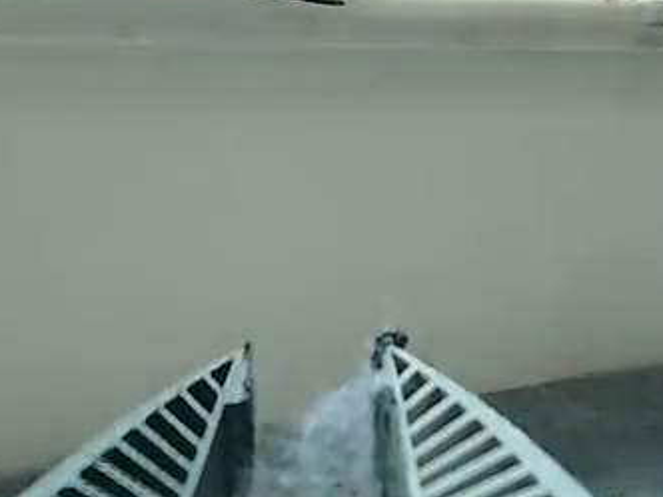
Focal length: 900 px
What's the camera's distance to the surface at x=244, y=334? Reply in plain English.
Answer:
Estimated at 50.0 cm.
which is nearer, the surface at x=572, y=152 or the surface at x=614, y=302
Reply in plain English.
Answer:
I'd say the surface at x=572, y=152.
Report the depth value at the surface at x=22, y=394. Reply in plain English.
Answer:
Depth: 46.3 cm.
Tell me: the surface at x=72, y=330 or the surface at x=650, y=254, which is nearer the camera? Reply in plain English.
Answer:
The nearer one is the surface at x=72, y=330.
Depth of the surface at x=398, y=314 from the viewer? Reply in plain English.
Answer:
Looks like 53.7 cm.
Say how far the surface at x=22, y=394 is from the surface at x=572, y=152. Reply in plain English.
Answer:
32.7 cm or so.
